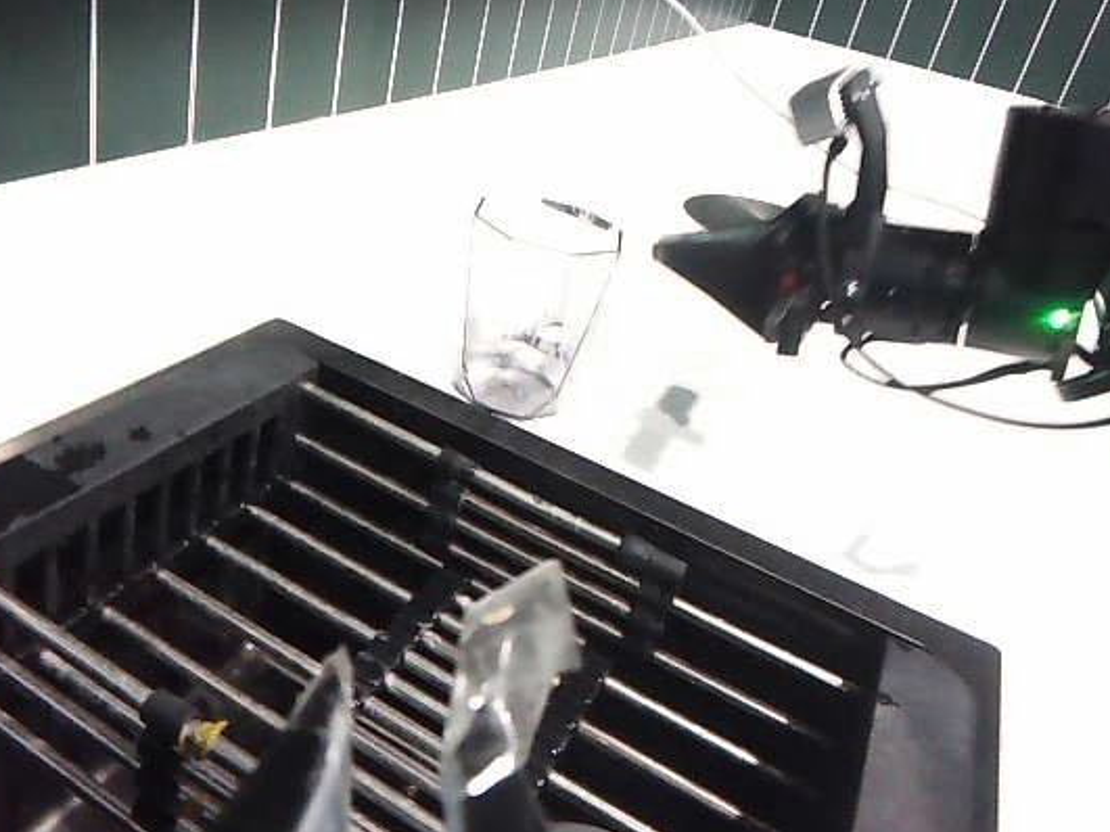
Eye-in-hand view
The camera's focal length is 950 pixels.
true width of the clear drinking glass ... 69 mm
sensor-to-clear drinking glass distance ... 463 mm
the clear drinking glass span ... 119 mm
